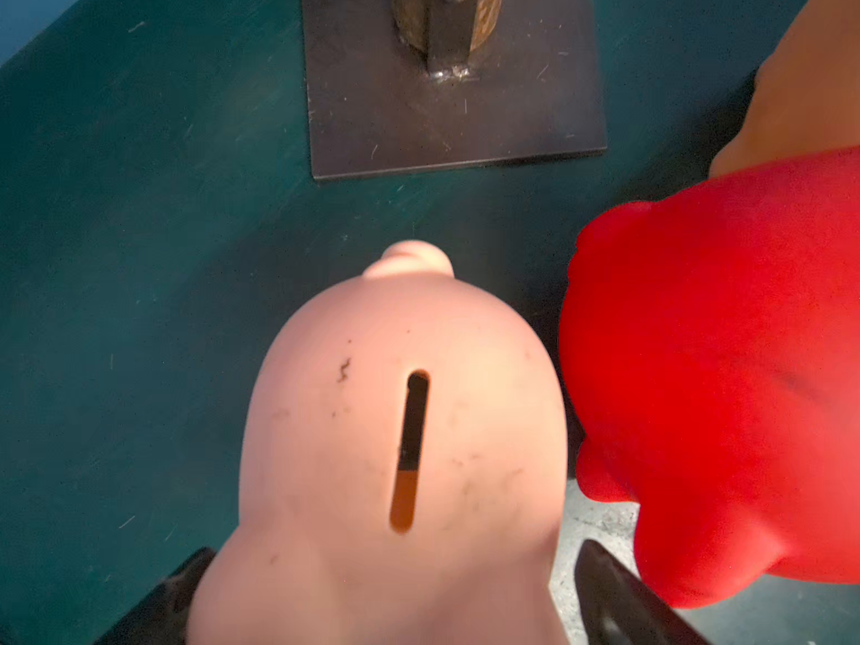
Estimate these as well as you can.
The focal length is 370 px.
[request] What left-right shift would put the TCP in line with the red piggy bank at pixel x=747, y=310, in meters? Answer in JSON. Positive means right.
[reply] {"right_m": 0.084}
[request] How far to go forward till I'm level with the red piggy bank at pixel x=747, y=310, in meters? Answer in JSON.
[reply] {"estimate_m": 0.018}
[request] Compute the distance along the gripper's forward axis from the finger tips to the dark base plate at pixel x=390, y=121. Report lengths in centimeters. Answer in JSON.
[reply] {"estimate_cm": 14.3}
